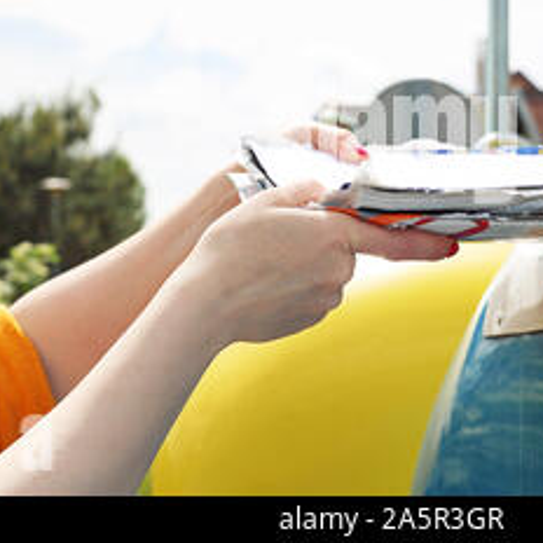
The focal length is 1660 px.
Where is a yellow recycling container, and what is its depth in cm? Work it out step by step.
Pixel: (331, 389)
Edge pixels: (153, 492), (509, 249)
Span in pixels = √((509 − 153)² + (492 − 249)²) = 431 px
Physical span ≈ 70.0 cm
Depth = focal length × physical span / span in pixels = 1660 × 70.0 / 431 = 269.6 cm
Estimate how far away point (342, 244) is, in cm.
203.3
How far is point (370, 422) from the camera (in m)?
2.648
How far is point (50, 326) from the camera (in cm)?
252.0
